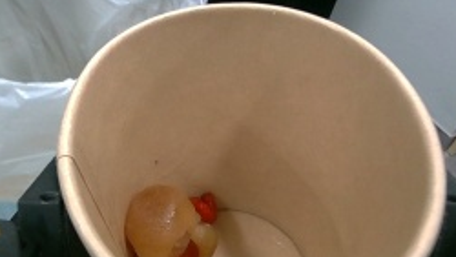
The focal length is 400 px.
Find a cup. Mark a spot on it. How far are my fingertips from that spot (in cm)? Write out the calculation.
Where the fingertips would meet: at (225, 161), depth ≈ 11.2 cm
Cup: at (239, 102), depth ≈ 12.7 cm
Forward = object depth − fingertip depth = 12.7 − 11.2 = 1.5 cm
Right of the fingertips ≈ 0.6 cm
Down from the fingertips ≈ -1.8 cm
Total distance = √(forward² + right² + down²) = √(1.5² + 0.6² + (-1.8)²) = 2.4 cm
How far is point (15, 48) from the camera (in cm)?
39.8
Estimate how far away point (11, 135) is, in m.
0.239
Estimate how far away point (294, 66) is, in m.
0.104
